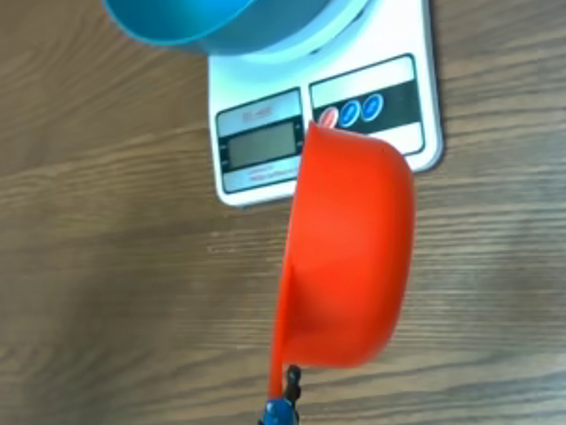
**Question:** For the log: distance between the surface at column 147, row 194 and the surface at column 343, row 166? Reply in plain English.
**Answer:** About 35.0 cm, straight-line.

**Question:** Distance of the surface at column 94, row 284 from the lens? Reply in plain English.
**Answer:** That's 49.2 cm.

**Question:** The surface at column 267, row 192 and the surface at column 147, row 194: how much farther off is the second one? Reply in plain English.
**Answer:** By about 8.5 cm.

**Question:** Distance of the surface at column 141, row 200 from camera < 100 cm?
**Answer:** Yes

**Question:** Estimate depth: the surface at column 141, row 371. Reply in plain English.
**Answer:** That's 44.6 cm.

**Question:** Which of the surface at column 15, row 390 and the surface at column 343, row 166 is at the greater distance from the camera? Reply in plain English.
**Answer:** The surface at column 15, row 390, I'd say.

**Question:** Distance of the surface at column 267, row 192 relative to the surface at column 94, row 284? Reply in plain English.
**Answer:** Looks like 19.0 cm.

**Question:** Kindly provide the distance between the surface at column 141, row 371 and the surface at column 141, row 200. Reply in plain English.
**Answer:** Around 13.0 cm.

